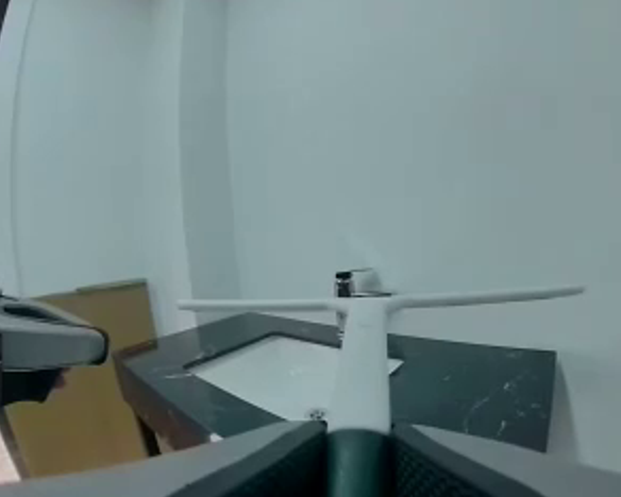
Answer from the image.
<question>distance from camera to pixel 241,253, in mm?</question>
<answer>1193</answer>
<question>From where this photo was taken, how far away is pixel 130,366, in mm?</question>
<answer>722</answer>
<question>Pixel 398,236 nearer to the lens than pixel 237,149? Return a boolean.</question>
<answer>true</answer>
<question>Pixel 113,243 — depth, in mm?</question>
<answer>1247</answer>
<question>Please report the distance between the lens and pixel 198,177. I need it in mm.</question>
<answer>1116</answer>
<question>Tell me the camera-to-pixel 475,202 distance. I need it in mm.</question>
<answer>620</answer>
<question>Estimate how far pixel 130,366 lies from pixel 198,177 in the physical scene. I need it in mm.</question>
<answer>657</answer>
